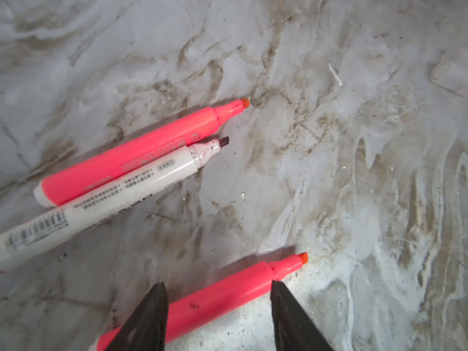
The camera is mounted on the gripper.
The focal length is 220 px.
Operator: Is the white pen seen at (91, 205) to the gripper's left or to its right?
[A] right [B] left
Robot: B
Operator: Please find the distance between the neon pink pen seen at (217, 299) and the gripper's fingertips.
[A] 0.02 m [B] 0.05 m [C] 0.03 m
Robot: A
